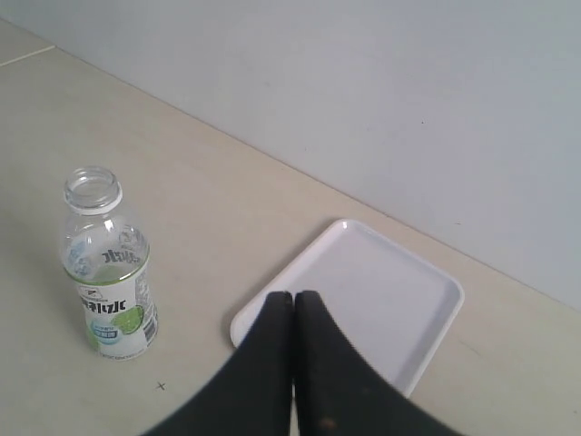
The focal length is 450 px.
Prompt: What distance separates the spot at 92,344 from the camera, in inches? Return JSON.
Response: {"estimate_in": 18.6}

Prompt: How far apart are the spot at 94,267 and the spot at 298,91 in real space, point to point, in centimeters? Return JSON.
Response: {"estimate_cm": 39.5}

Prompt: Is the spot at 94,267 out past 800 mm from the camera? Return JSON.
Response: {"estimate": false}

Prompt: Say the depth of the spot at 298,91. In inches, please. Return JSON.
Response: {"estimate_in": 25.4}

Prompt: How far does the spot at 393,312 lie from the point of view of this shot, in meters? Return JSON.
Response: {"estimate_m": 0.550}

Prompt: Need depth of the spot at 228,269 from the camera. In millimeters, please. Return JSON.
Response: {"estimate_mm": 573}

